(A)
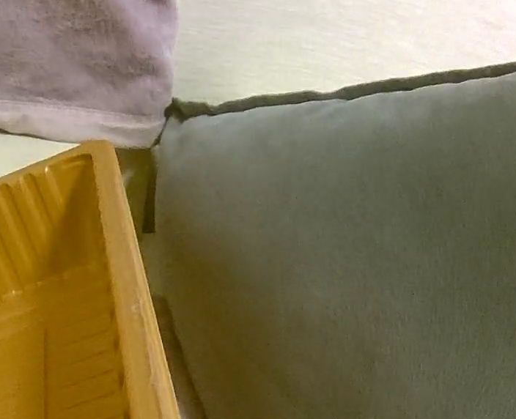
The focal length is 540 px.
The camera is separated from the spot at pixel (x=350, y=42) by 0.462 meters.
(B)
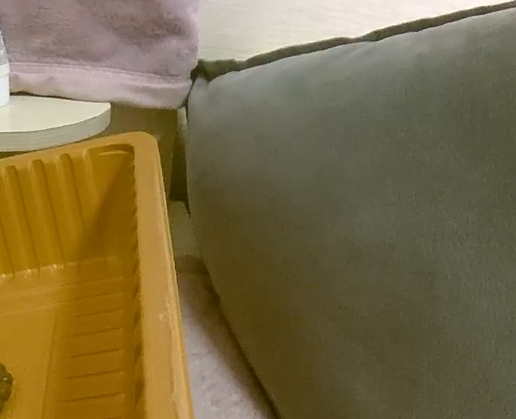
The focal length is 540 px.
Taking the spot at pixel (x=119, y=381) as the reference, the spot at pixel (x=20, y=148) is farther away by 0.109 meters.
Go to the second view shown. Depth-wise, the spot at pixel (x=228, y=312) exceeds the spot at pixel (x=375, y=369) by 0.093 meters.
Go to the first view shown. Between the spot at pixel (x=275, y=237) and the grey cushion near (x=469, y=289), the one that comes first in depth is the grey cushion near (x=469, y=289).
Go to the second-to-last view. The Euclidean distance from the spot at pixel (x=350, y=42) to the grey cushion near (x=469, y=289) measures 0.324 meters.
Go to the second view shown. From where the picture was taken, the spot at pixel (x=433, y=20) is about 0.268 meters away.
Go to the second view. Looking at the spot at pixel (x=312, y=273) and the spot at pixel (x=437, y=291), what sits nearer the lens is the spot at pixel (x=437, y=291).
